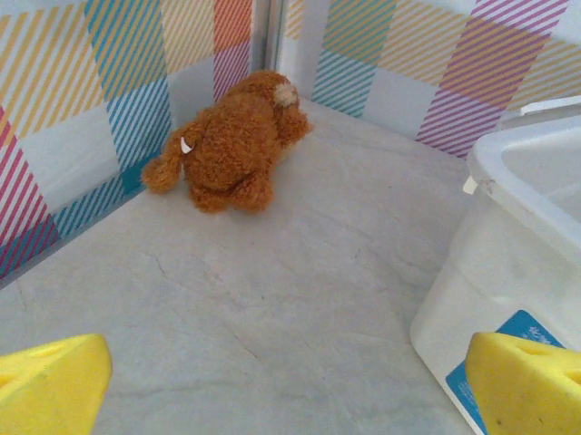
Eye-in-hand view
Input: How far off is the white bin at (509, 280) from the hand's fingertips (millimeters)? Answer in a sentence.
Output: Distance from the claw tips to the white bin at (509, 280) is estimated at 141 millimeters.
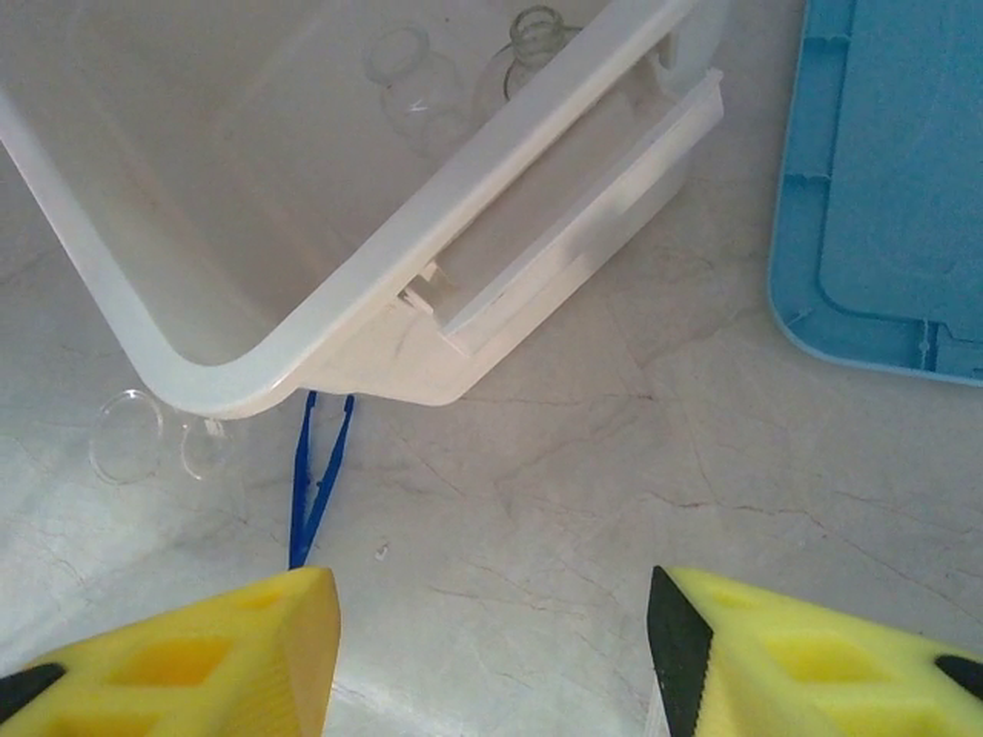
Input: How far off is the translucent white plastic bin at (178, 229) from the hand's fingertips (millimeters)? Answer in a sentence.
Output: Distance from the claw tips to the translucent white plastic bin at (178, 229) is estimated at 222 millimeters.
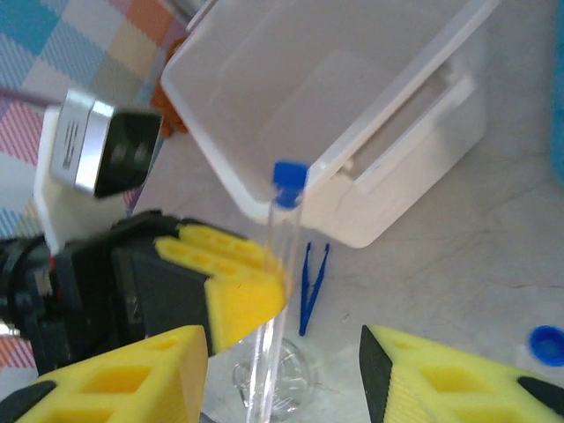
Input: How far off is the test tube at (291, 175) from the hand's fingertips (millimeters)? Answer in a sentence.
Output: Distance from the claw tips to the test tube at (291, 175) is estimated at 76 millimeters.
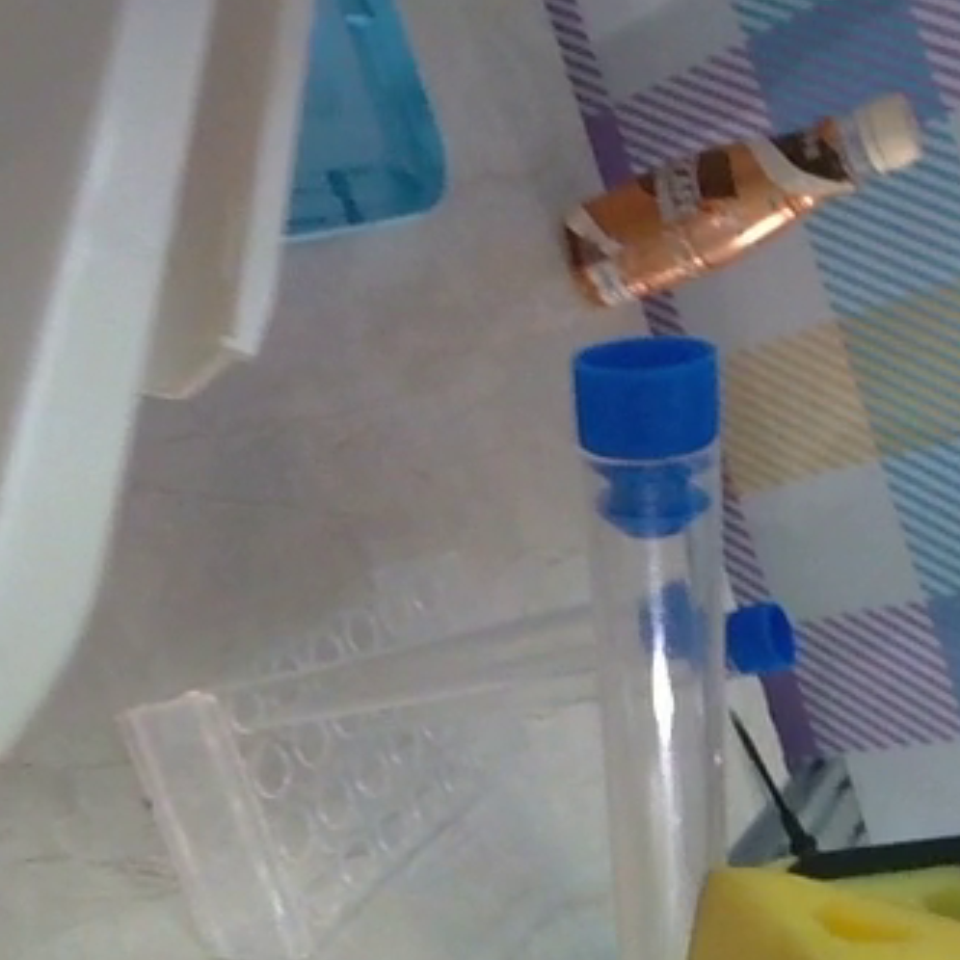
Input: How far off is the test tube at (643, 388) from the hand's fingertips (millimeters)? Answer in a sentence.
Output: Distance from the claw tips to the test tube at (643, 388) is estimated at 63 millimeters.
